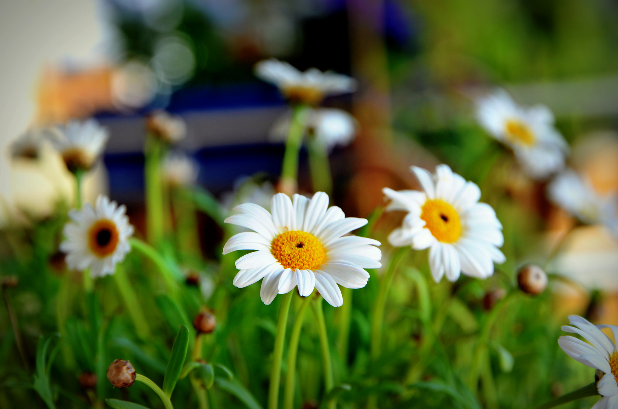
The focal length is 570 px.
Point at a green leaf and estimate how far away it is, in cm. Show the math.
Position in the image: (176, 360)
Endpoints: (167, 395), (185, 326)
Span in the image = √((185 − 167)² + (395 − 326)²) = 71 px
Physical span ≈ 1.8 cm
Distance from the camera = focal length × physical span / span in the image = 570 × 1.8 / 71 = 14.5 cm
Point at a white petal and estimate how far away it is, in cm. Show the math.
Position in the image: (246, 242)
Endpoints: (223, 246), (269, 241)
Span in the image = √((269 − 223)² + (246 − 241)²) = 46 px
Physical span ≈ 1.2 cm
Distance from the camera = focal length × physical span / span in the image = 570 × 1.2 / 46 = 14.9 cm
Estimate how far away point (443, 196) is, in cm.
16.3
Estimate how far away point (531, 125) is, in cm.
25.0
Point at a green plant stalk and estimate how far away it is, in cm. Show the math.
Position in the image: (383, 303)
Endpoints: (372, 359), (401, 247)
Span in the image = √((401 − 372)² + (359 − 247)²) = 116 px
Physical span ≈ 3.6 cm
Distance from the camera = focal length × physical span / span in the image = 570 × 3.6 / 116 = 17.7 cm
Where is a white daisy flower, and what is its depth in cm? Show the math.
Position in the image: (301, 248)
Endpoints: (230, 238), (380, 258)
Span in the image = √((380 − 230)² + (258 − 238)²) = 151 px
Physical span ≈ 3.8 cm
Distance from the camera = focal length × physical span / span in the image = 570 × 3.8 / 151 = 14.3 cm
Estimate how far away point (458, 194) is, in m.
0.163
